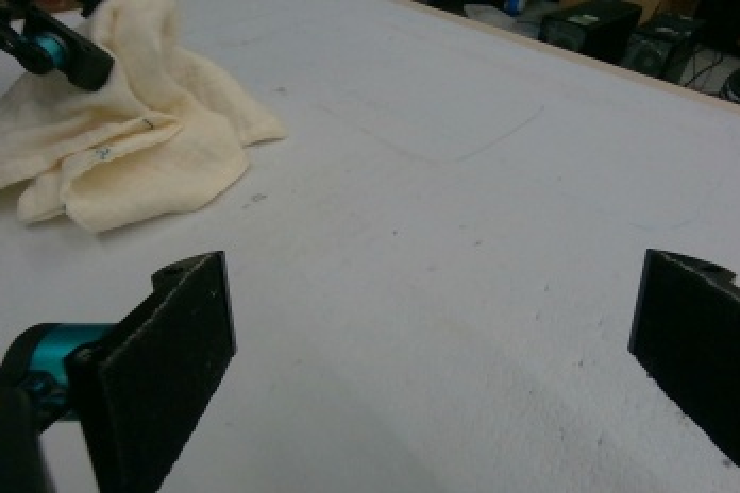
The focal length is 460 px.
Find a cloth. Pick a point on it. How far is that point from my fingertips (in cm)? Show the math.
Where the fingertips would meet: at (418, 290), depth ≈ 11.2 cm
Cloth: at (128, 151), depth ≈ 24.6 cm
Ahead = object depth - fingertip depth = 24.6 - 11.2 = 13.4 cm
Right of the fingertips ≈ -14.4 cm
Down from the fingertips ≈ -6.4 cm
Straight-line distance = sqrt(ahead^2 + right^2 + down^2) = sqrt(13.4^2 + (-14.4)^2 + (-6.4)^2) = 20.7 cm
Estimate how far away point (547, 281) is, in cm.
22.7
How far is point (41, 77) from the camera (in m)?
0.247
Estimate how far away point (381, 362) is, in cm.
19.0
